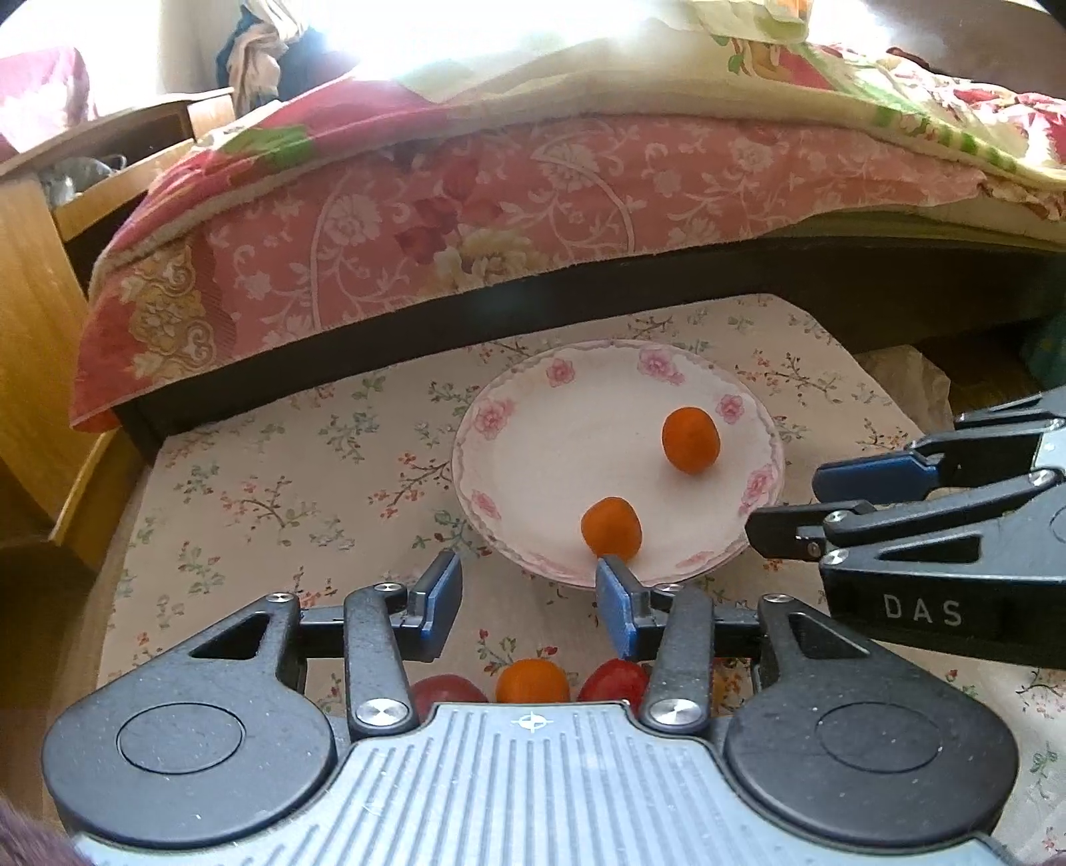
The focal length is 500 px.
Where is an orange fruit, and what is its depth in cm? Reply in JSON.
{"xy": [690, 434], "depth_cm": 25.9}
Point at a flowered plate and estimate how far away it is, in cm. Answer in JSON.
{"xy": [564, 431], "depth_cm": 31.0}
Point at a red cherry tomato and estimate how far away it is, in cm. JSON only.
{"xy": [616, 681], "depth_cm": 18.7}
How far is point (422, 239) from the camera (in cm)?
33.2
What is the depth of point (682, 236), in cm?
36.3
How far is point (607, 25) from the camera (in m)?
0.31
